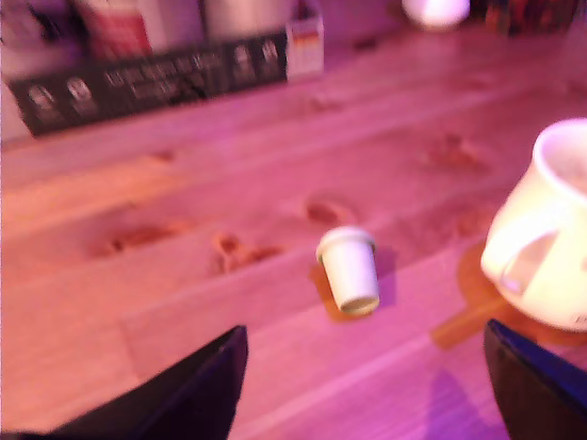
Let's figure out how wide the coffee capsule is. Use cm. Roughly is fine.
3 cm

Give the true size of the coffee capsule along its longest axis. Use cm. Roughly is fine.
5 cm

